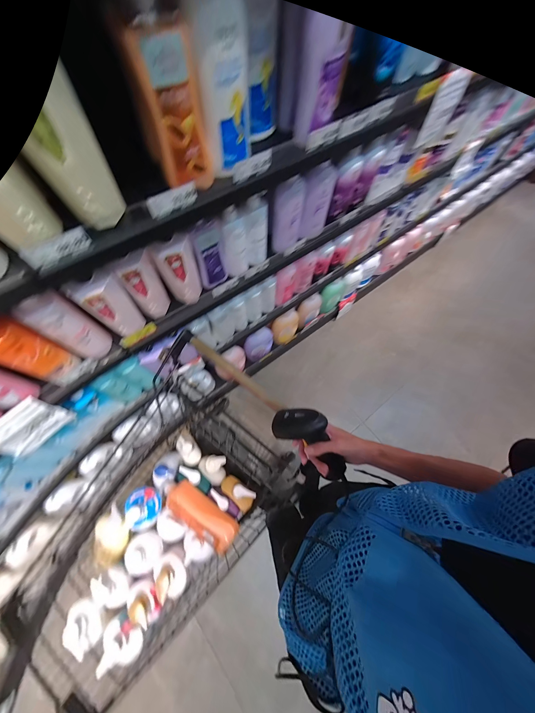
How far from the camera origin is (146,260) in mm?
593

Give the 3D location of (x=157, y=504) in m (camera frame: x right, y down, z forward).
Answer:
(-0.321, 0.437, 0.709)

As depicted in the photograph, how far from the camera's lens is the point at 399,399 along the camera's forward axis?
5.123 feet

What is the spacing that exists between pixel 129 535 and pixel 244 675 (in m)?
0.941

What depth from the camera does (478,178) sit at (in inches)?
68.12

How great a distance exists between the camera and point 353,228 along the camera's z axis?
1.015 metres

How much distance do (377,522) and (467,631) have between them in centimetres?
12.0

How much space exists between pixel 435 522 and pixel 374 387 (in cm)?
145.9

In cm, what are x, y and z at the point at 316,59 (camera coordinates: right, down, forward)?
(8.7, -52.0, 43.3)

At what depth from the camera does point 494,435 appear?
143.5 centimetres

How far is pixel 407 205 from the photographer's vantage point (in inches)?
49.29

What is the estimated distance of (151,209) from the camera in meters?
0.450

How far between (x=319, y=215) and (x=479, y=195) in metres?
2.168

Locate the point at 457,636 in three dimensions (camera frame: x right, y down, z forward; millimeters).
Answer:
(130, 193, 160)

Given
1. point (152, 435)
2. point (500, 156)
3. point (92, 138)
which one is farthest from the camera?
point (500, 156)

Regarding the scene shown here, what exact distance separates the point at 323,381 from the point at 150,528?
3.708 feet

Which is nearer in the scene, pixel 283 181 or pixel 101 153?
pixel 101 153

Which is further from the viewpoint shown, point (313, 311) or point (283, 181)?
point (313, 311)

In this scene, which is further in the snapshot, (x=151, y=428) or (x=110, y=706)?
(x=151, y=428)

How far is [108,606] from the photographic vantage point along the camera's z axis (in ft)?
1.933

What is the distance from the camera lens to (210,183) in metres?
0.492

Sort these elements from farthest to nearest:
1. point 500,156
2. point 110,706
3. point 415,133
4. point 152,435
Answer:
point 500,156 > point 152,435 > point 415,133 > point 110,706

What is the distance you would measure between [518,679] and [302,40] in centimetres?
78.0
